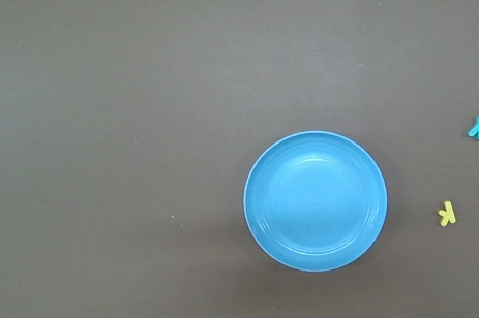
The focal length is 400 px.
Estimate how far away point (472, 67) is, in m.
0.550
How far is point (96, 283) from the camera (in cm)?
59.7
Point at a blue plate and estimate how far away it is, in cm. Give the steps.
Position in the image: (316, 199)
Endpoints: (244, 201), (386, 201)
Apparent span = 386 - 244 = 142 px
True span: about 19.5 cm
Distance from the camera = focal length * true span / apparent span = 400 * 19.5 / 142 = 54.9 cm
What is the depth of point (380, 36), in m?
0.547
